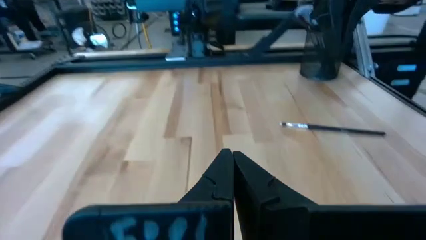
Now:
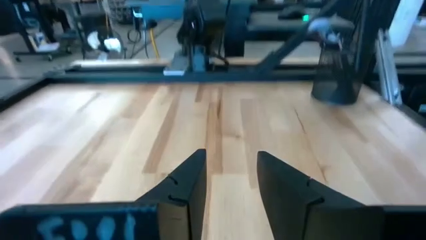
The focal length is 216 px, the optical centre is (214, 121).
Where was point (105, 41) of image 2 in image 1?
[90, 36]
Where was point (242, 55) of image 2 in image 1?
[234, 43]
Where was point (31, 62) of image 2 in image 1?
[13, 61]
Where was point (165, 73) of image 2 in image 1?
[167, 59]
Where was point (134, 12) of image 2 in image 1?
[128, 4]
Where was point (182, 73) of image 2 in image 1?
[183, 58]
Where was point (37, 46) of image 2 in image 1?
[18, 44]
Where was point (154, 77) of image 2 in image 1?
[158, 64]
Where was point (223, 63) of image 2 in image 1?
[219, 48]
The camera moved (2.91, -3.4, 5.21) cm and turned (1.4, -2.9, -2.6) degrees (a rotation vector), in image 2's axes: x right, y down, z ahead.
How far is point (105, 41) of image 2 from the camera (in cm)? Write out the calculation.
Match in image 1: (90, 36)
Lens distortion: small
Without the rotation = (90, 36) rotated by (-1.4, 2.9, 2.6) degrees = (109, 39)
Parallax in x = 109 - 105 = 4 px, too small to triangulate
Depth by eye ~ 278.1 cm
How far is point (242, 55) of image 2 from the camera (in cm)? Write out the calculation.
Match in image 1: (234, 43)
Lens distortion: small
Without the rotation = (234, 43) rotated by (-1.4, 2.9, 2.6) degrees = (248, 50)
Parallax in x = 248 - 242 = 6 px, too small to triangulate
Depth by eye ~ 80.7 cm
